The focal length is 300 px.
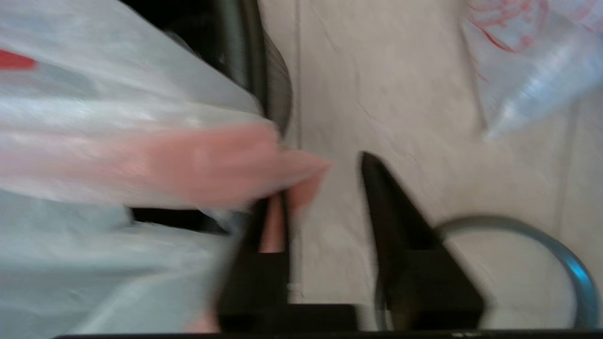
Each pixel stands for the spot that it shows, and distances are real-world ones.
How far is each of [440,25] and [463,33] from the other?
0.079 feet

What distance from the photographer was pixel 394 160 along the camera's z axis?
13.80 inches

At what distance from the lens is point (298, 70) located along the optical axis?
1.121ft

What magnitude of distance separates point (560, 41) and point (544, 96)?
4.9 cm

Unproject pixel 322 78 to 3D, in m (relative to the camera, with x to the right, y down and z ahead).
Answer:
(0.022, -0.102, 0.340)

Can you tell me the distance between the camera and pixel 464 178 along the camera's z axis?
345 millimetres

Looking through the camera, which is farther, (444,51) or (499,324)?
(499,324)

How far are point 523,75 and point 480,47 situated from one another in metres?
0.047

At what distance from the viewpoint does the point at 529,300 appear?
36.4 centimetres

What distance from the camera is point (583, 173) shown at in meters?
0.330

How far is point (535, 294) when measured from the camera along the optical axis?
36.1cm

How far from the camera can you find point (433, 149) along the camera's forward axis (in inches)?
13.49

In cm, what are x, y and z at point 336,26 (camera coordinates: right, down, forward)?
(3.6, -15.4, 32.5)

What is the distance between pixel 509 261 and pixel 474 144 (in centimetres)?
15.0

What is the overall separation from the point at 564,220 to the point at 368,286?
237 millimetres

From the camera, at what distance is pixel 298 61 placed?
13.36 inches

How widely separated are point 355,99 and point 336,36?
7.1cm

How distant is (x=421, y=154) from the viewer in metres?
0.345

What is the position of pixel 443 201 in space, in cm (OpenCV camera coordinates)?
(16.4, 3.8, 35.3)

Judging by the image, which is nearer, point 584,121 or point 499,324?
point 584,121
